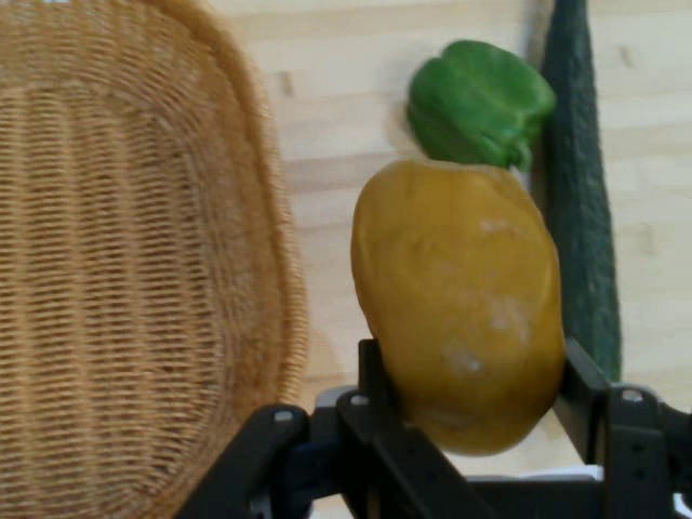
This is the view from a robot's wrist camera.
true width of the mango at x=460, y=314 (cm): 4.9
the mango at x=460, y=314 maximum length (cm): 7.5
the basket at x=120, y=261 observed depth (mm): 377
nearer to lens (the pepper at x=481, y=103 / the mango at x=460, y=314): mango
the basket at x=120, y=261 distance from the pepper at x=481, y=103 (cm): 22.6
